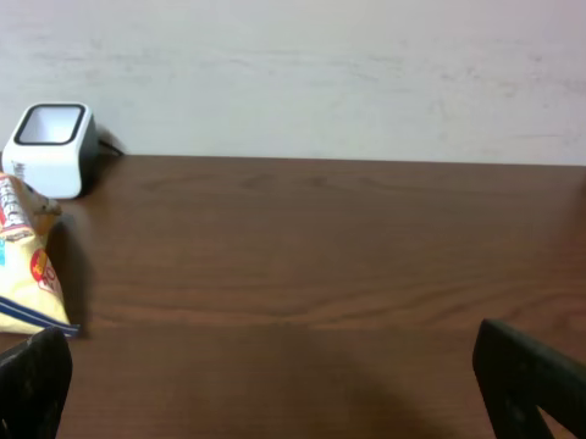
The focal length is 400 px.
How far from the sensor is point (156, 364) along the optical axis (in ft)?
0.91

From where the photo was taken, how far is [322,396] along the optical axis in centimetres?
26.6

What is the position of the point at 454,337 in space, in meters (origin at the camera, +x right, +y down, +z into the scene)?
(0.126, 0.093, 0.320)

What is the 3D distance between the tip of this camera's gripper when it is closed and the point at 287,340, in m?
0.22

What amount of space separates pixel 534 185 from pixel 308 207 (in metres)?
0.33

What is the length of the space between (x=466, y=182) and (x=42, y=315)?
529 mm

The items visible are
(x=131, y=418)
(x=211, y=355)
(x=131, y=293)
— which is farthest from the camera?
(x=131, y=293)

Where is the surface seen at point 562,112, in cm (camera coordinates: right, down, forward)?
(38.9, -15.5, 59.7)

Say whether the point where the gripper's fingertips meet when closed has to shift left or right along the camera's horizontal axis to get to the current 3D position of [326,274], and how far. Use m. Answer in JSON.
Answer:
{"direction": "right", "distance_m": 0.038}

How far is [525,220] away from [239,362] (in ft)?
1.27

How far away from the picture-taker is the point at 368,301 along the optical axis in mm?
347

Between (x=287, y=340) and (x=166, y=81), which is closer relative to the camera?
(x=287, y=340)

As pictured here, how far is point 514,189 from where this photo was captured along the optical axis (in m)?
0.55

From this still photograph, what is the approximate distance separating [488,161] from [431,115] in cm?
12.8

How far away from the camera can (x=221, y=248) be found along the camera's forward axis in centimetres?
39.9

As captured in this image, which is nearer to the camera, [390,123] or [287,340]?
[287,340]

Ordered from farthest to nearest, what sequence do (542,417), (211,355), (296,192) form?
(296,192) > (211,355) > (542,417)

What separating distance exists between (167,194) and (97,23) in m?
0.24

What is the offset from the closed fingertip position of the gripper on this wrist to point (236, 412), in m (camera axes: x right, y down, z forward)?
(-0.030, 0.089, 0.156)

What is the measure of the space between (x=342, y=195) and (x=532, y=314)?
24.1 cm

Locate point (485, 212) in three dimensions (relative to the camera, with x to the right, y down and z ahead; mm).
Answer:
(231, -8, 495)

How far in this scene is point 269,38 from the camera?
51.5cm

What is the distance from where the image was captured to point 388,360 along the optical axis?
295 millimetres

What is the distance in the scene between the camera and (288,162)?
1.930ft

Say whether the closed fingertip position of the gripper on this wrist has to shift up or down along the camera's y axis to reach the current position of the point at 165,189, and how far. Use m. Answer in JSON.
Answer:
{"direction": "up", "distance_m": 0.073}

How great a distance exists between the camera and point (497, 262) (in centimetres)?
40.7

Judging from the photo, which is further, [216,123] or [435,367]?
[216,123]
